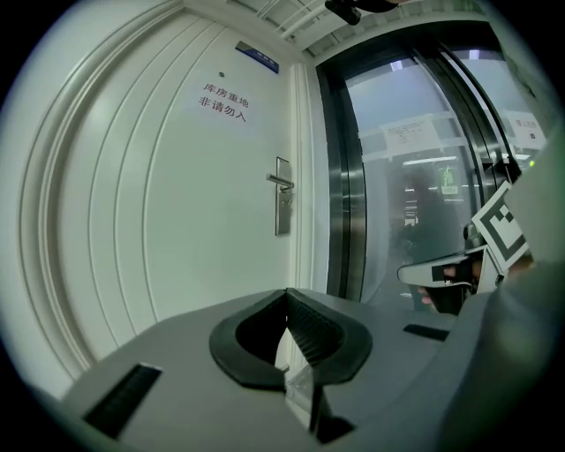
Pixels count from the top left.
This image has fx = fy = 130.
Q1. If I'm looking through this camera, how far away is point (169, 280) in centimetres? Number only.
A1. 28.2

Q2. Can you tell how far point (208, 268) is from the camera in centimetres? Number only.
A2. 35.9

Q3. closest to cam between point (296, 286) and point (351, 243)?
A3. point (296, 286)

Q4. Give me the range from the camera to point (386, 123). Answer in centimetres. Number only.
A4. 58.4

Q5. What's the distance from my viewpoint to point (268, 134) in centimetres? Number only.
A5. 50.1

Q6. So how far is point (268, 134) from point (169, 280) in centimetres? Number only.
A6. 62.8

